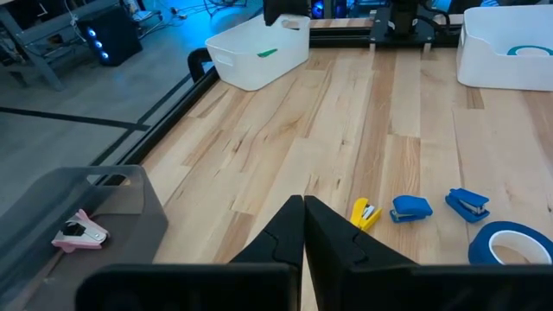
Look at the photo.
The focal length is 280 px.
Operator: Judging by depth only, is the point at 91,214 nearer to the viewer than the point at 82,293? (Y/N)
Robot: N.
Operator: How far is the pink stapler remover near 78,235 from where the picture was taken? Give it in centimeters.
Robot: 32.5
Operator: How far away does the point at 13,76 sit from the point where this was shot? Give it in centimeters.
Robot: 293.5
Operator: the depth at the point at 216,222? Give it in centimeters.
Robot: 33.7
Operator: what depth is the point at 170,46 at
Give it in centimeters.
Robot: 330.6
